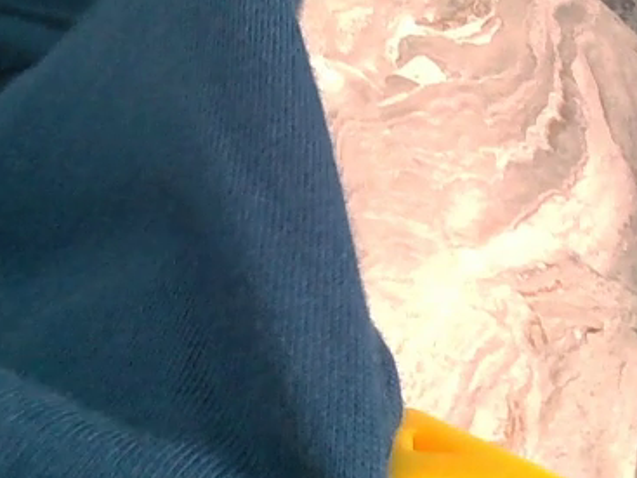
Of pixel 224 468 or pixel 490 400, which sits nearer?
pixel 224 468

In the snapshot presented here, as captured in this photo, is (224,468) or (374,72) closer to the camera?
(224,468)

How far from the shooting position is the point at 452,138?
378 mm

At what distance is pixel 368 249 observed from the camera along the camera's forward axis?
318 mm

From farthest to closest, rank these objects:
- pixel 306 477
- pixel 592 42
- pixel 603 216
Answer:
1. pixel 592 42
2. pixel 603 216
3. pixel 306 477

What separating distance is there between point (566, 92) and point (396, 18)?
0.463ft

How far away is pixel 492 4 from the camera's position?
1.488ft

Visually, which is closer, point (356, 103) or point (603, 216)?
point (356, 103)

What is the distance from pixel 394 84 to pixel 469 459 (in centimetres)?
31.7

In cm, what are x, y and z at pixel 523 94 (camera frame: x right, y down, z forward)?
(13.2, -9.3, 42.8)

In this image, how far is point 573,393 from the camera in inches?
13.55

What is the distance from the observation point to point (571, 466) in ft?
1.066

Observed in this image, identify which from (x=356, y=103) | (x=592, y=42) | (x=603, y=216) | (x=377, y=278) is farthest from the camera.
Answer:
(x=592, y=42)

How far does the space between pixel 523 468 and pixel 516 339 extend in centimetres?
27.9

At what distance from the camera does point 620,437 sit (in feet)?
1.142

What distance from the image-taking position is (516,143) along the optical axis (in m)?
0.404

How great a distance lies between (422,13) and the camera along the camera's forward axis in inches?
16.20

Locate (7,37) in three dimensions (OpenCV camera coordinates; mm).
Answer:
(-114, -74, 251)

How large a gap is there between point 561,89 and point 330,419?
0.434 m

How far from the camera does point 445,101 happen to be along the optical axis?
38.8cm

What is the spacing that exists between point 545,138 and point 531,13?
0.373ft

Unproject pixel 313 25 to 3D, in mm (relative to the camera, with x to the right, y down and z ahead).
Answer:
(-3, -115, 360)

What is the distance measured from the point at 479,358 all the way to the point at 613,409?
90 mm
